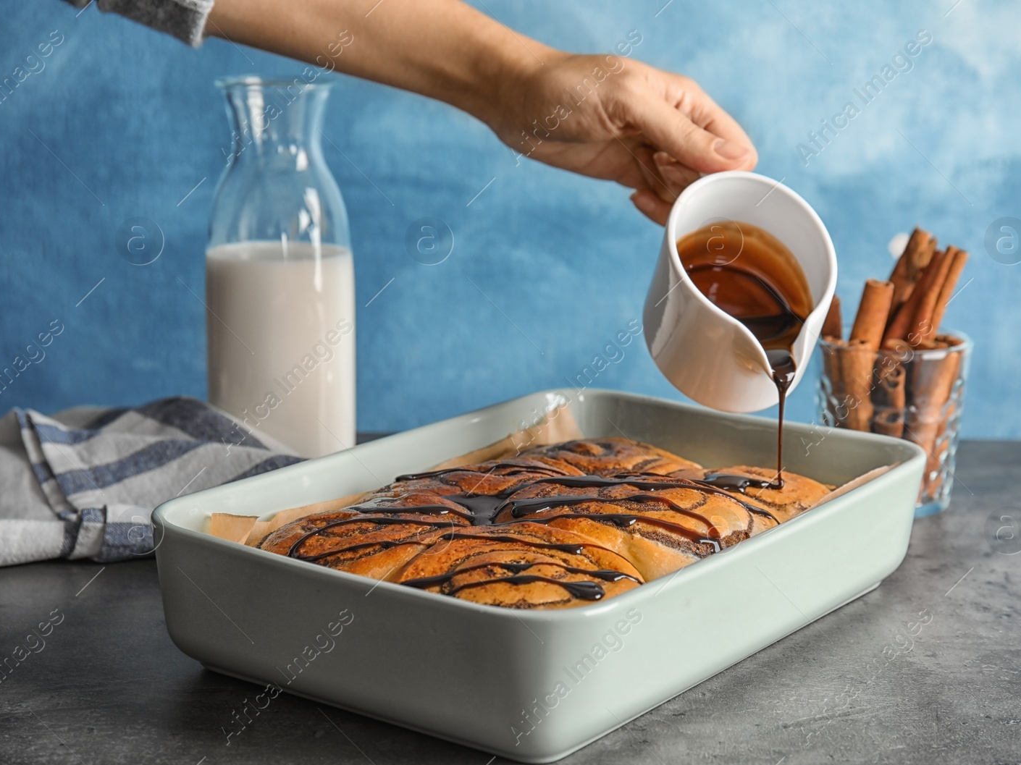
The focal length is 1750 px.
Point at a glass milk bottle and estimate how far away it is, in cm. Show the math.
Location: (282, 274)
Endpoints: (269, 80), (296, 451)
Apparent size = √((296 - 269)² + (451 - 80)²) = 372 px
Real size ≈ 20.5 cm
Distance = focal length · real size / apparent size = 1750 · 20.5 / 372 = 96.4 cm
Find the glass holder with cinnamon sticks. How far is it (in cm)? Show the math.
Location: (902, 362)
Endpoints: (914, 228), (916, 515)
Apparent size = √((916 - 914)² + (515 - 228)²) = 287 px
Real size ≈ 15.1 cm
Distance = focal length · real size / apparent size = 1750 · 15.1 / 287 = 92.1 cm
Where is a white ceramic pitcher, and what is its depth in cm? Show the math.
Location: (705, 326)
Endpoints: (701, 403), (763, 176)
Apparent size = √((763 - 701)² + (403 - 176)²) = 235 px
Real size ≈ 10.6 cm
Distance = focal length · real size / apparent size = 1750 · 10.6 / 235 = 78.9 cm
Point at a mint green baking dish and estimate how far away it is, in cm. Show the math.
Location: (529, 650)
Endpoints: (170, 632), (906, 540)
Apparent size = √((906 - 170)² + (632 - 540)²) = 742 px
Real size ≈ 28.3 cm
Distance = focal length · real size / apparent size = 1750 · 28.3 / 742 = 66.7 cm
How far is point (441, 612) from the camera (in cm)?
62.8
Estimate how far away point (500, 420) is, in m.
0.896
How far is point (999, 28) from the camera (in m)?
1.289
